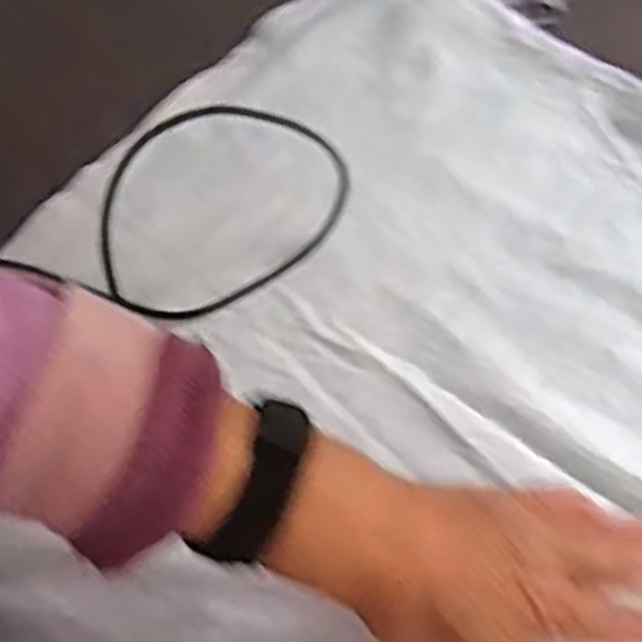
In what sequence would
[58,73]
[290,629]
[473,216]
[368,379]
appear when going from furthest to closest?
[58,73], [473,216], [368,379], [290,629]

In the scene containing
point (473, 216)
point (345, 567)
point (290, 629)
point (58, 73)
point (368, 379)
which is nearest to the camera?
point (345, 567)

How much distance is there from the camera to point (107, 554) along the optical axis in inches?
12.97

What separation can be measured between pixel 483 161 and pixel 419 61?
0.09 metres

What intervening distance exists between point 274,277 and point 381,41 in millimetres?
194

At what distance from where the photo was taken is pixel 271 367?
525mm

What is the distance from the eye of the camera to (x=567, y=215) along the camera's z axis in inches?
21.99

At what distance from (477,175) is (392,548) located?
294mm

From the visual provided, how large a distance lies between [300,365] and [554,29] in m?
0.31

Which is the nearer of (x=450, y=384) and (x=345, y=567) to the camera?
(x=345, y=567)

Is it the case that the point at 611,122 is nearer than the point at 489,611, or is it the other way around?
the point at 489,611

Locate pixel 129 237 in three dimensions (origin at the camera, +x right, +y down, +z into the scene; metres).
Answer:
(-0.112, -0.050, 0.564)

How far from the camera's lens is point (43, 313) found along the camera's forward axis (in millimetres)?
311

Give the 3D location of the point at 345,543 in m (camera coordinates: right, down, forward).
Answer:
(0.010, 0.081, 0.345)

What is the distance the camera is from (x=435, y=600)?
354 millimetres

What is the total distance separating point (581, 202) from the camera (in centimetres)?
56.2

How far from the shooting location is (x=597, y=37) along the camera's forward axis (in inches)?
25.36

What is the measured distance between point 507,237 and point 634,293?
8.1 centimetres

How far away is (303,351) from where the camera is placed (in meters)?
0.53

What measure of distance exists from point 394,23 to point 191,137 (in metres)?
0.16

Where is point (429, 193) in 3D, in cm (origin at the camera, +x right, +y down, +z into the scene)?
(6.7, -7.8, 57.0)

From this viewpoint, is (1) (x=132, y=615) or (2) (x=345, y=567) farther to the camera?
(1) (x=132, y=615)

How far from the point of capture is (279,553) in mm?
342
